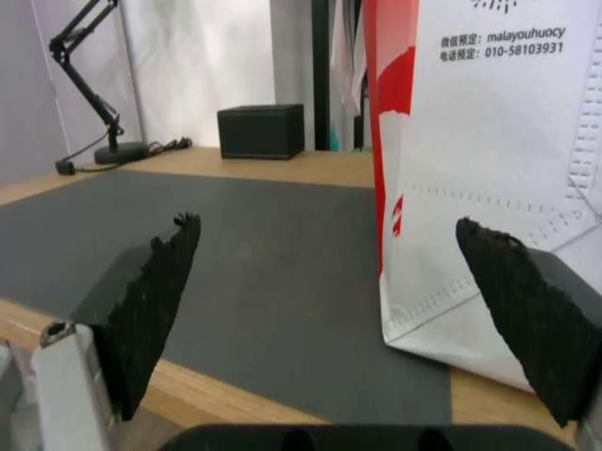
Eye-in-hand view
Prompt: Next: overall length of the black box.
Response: 0.23 m

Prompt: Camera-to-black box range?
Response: 0.77 m

